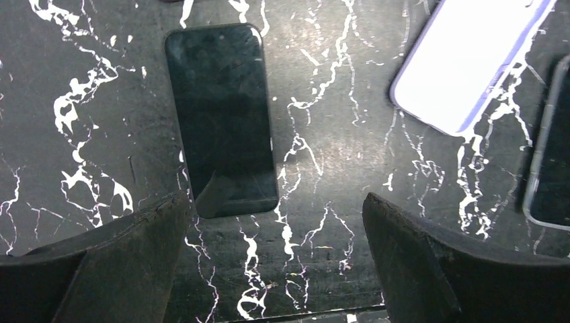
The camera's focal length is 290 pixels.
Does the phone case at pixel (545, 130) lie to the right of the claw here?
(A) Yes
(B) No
A

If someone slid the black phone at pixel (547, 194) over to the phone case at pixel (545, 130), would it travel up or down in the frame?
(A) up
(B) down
A

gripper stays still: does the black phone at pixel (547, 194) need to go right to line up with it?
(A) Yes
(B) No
B

